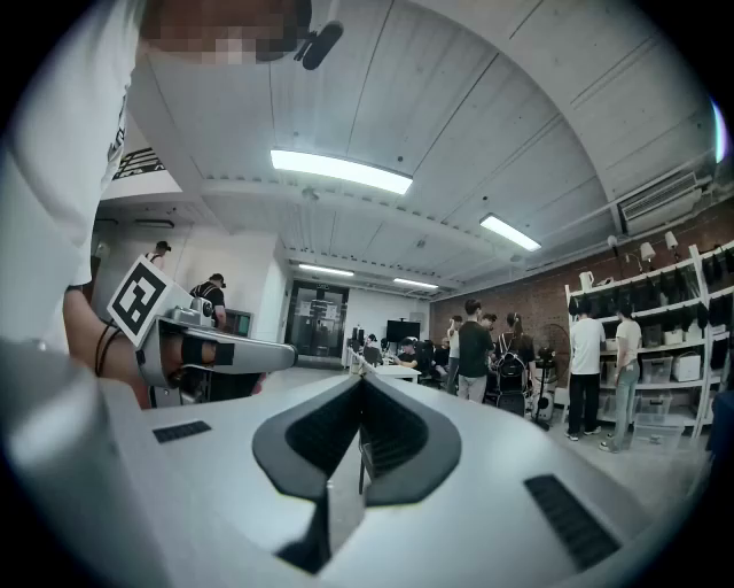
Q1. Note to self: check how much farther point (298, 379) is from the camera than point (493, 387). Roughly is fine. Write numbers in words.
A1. Seventy-three centimetres.

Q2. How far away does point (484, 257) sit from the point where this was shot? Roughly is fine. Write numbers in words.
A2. Three hundred twenty-one centimetres.

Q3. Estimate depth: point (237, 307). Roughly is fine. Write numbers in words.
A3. Two hundred forty-seven centimetres.

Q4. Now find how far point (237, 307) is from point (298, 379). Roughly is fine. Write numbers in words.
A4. One hundred ninety-nine centimetres.

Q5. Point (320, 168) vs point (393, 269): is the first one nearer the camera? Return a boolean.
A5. True

